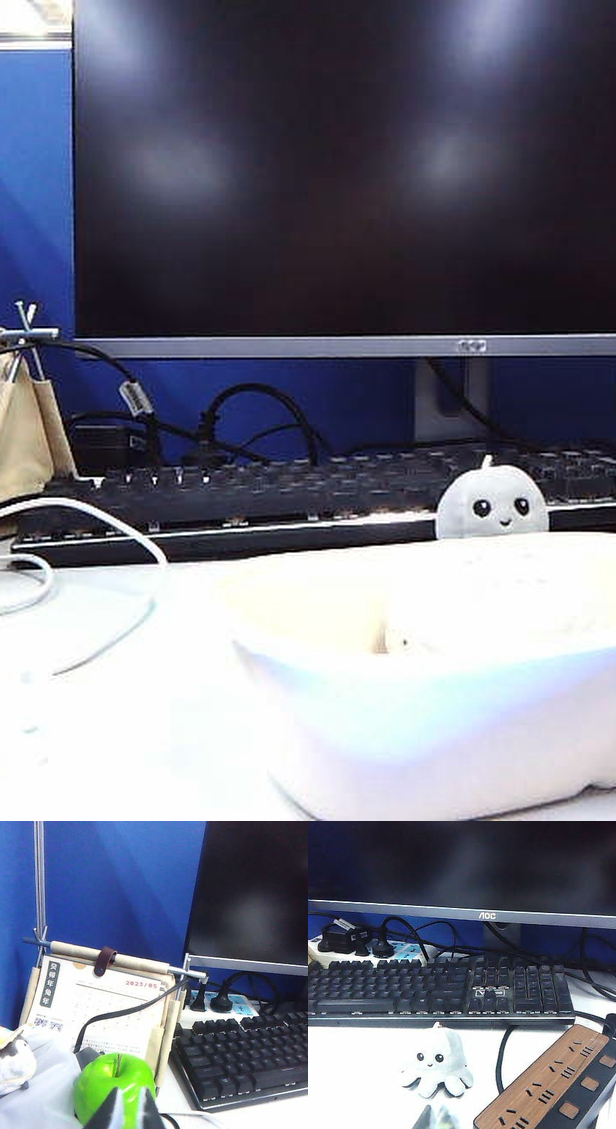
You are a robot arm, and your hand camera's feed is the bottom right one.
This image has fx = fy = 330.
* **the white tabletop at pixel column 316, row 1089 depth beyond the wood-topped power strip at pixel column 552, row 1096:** 0.07m
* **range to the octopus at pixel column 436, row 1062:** 0.35m
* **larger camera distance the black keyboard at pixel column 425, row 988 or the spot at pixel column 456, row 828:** the black keyboard at pixel column 425, row 988
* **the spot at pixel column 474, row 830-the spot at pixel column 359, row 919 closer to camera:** the spot at pixel column 474, row 830
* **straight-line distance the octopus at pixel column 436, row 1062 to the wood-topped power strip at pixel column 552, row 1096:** 0.12m
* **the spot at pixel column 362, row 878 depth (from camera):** 0.50m
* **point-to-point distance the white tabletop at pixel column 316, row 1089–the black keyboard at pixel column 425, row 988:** 0.19m
